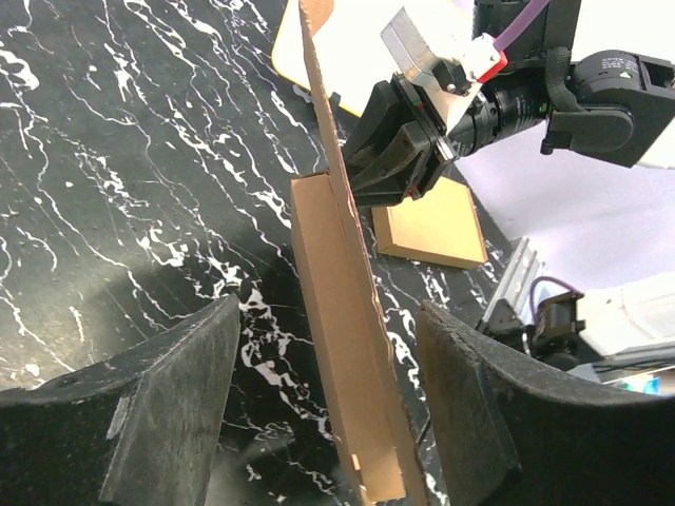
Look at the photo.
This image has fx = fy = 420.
Compare the depth of the spot at pixel (146, 424) and the spot at pixel (382, 212). Which is farther? Tell me briefly.
Answer: I'd go with the spot at pixel (382, 212).
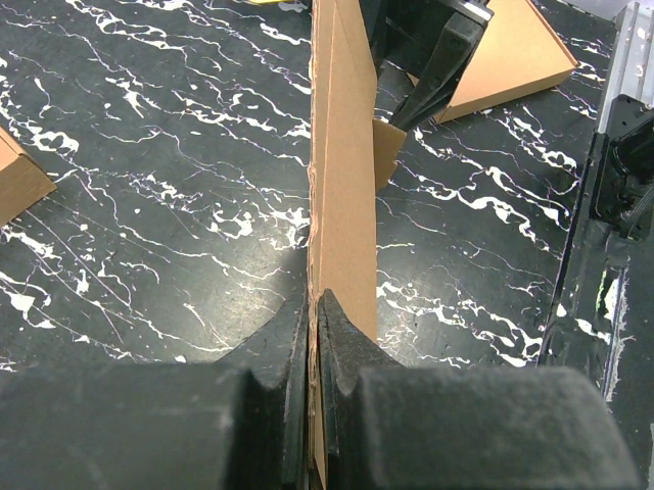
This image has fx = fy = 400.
Compare the depth of the spot at pixel (264, 362) and the spot at pixel (183, 85). Which is farther? Tell me briefly.
Answer: I'd go with the spot at pixel (183, 85).
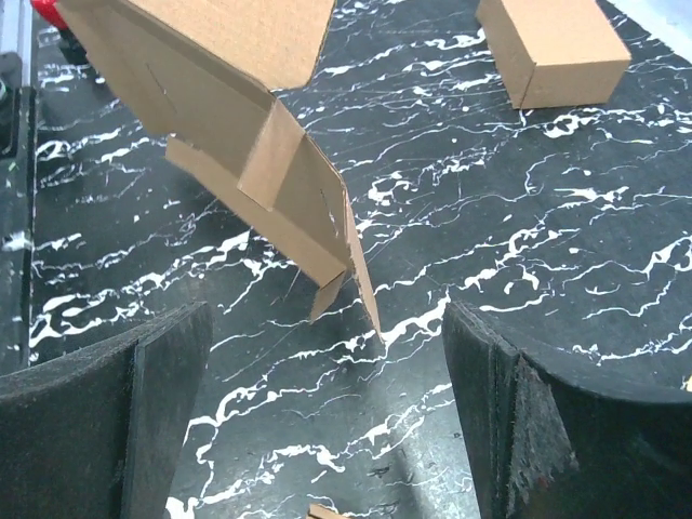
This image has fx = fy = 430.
Compare the depth of the spot at pixel (309, 394) and the spot at pixel (157, 483). Which is farther? Tell me briefly.
Answer: I'd go with the spot at pixel (309, 394).
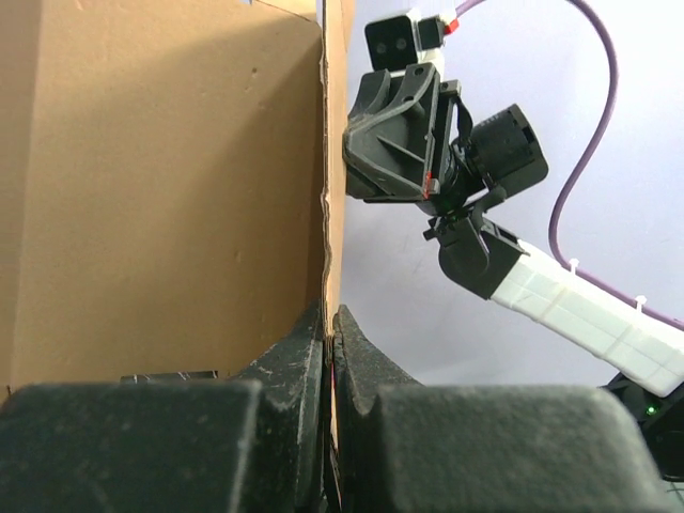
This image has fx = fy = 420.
Compare the depth of the spot at pixel (462, 322) and the spot at pixel (492, 227). Which is farther? Tell me briefly.
Answer: I'd go with the spot at pixel (462, 322).
